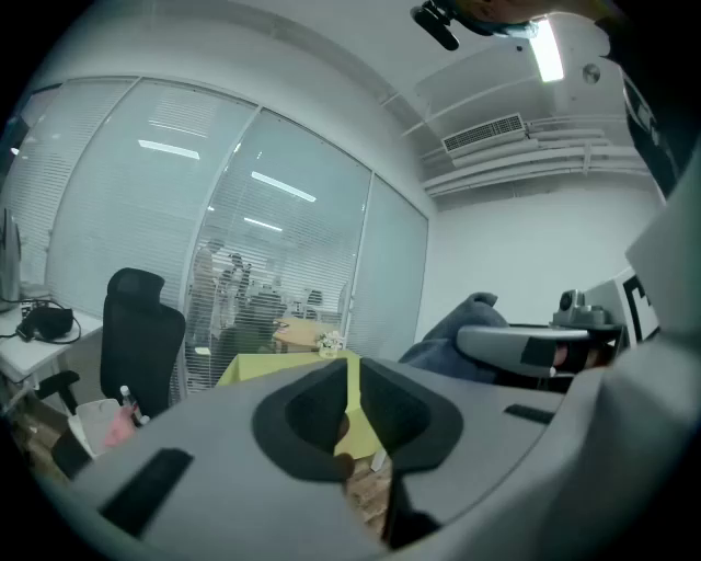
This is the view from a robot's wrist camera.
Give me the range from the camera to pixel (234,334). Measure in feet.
Approximately 2.7ft.

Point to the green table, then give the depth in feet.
(257,371), 2.2ft

